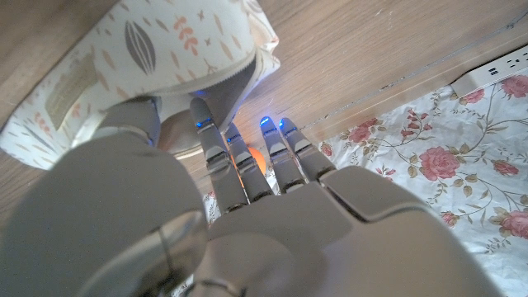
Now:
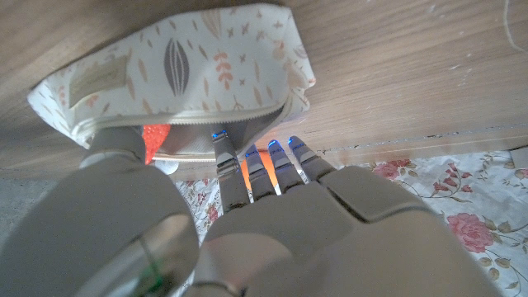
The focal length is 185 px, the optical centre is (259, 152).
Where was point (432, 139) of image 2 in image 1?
[386, 89]
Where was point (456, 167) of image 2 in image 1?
[414, 111]
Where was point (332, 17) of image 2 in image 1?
out of view
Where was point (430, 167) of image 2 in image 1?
[394, 118]
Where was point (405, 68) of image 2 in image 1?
[341, 23]
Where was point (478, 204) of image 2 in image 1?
[439, 136]
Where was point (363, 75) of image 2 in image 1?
[309, 38]
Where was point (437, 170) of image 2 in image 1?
[400, 119]
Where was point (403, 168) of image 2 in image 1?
[372, 127]
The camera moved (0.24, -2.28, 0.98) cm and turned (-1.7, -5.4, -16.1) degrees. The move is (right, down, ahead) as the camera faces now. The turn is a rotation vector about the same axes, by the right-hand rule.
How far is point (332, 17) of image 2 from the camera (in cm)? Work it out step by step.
In image 1: out of view, so can't triangulate
Estimated depth ≈ 8.9 cm
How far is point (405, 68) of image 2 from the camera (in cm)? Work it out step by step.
In image 1: (341, 23)
Lens distortion: small, but non-square pixels can throw off triangulation
Estimated depth ≈ 12.9 cm
